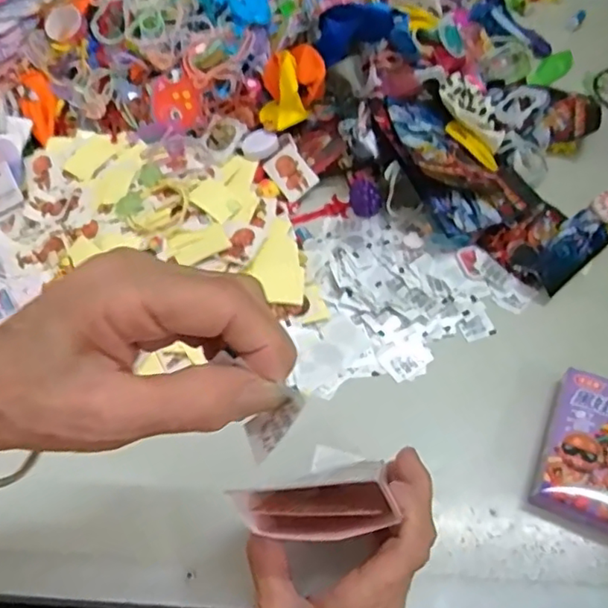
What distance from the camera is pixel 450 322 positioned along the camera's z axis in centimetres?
42.7

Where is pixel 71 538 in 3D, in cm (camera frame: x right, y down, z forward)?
(-14.7, 14.8, 36.4)

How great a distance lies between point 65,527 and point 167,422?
0.772 feet

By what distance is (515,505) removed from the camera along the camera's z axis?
1.191 feet

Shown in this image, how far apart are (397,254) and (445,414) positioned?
127 mm

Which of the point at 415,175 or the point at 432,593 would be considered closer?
the point at 432,593

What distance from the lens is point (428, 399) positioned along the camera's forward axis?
1.323ft

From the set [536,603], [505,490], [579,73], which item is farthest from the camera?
[579,73]

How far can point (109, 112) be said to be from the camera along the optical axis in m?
0.53

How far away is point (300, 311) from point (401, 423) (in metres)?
0.11

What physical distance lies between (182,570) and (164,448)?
0.08 m

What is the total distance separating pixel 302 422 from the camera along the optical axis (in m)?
0.40

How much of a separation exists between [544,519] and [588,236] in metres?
0.22

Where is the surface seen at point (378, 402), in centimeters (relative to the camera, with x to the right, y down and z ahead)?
(5.2, 6.8, 40.3)

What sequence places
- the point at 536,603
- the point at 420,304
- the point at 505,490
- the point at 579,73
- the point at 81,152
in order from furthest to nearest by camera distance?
the point at 579,73
the point at 81,152
the point at 420,304
the point at 505,490
the point at 536,603

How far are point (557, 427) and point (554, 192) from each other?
0.22 metres

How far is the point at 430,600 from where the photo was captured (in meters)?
0.34

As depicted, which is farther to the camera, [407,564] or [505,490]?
[505,490]

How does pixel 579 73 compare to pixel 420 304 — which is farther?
pixel 579 73

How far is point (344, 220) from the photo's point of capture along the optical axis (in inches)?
19.12

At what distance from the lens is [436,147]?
1.533ft

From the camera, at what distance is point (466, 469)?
0.38 m

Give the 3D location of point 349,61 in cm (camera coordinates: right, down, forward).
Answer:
(3.7, -19.6, 47.5)
